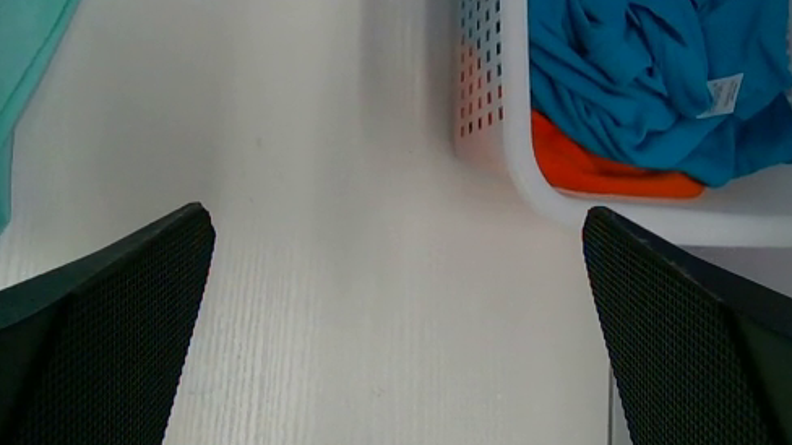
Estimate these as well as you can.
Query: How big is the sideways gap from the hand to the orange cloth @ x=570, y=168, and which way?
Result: right 8.6 centimeters
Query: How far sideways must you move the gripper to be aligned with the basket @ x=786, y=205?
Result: right 23.2 centimeters
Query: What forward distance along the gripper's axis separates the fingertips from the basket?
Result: 13.4 centimeters
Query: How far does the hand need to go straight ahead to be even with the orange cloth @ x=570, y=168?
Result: 11.5 centimeters
